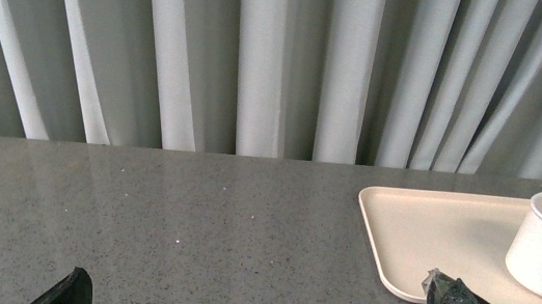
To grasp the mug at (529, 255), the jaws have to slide right.
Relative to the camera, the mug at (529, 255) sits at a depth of 41 centimetres.
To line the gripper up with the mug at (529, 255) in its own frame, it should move 30 centimetres to the right and 18 centimetres down.
